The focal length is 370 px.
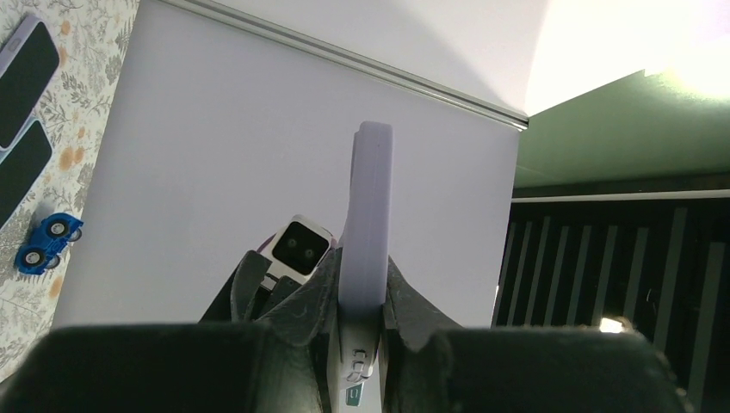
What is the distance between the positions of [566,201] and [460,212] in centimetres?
157.3

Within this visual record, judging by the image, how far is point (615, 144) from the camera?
4.767 feet

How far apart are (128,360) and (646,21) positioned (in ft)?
2.576

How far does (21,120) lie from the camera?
0.431 metres

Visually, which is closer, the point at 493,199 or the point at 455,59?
the point at 455,59

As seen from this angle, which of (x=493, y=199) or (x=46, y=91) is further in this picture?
(x=493, y=199)

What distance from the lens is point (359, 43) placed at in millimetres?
806

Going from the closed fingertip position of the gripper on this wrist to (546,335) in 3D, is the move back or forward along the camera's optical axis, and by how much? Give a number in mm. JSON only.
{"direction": "back", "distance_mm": 116}

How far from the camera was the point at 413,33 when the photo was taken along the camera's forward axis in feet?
2.386

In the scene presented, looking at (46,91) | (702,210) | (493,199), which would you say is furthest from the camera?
(702,210)

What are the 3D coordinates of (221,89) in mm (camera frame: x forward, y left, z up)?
(784, 309, 259)

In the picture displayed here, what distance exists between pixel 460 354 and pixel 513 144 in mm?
1067

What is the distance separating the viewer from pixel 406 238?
2.974 feet

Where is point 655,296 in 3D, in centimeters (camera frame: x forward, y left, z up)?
(169.5, -133.7, -39.8)

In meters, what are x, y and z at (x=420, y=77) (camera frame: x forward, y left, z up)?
(0.895, -0.130, 0.324)

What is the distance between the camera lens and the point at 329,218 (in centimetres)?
84.9

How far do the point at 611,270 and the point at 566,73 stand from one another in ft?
5.136

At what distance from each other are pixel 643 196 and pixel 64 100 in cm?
208.8

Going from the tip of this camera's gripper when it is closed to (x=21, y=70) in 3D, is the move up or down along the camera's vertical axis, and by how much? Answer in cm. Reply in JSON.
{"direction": "up", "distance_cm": 17.5}

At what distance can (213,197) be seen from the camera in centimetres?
77.7

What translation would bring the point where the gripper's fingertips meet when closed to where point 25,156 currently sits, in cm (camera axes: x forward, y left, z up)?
(30.5, 42.1, 8.6)

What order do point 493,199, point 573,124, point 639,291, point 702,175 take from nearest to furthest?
point 493,199, point 573,124, point 702,175, point 639,291

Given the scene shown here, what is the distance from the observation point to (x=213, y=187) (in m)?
0.777

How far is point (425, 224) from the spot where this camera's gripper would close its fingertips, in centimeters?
78.7

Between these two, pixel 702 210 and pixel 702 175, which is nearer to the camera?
pixel 702 175

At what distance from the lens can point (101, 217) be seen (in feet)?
2.336

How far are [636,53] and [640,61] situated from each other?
0.031m
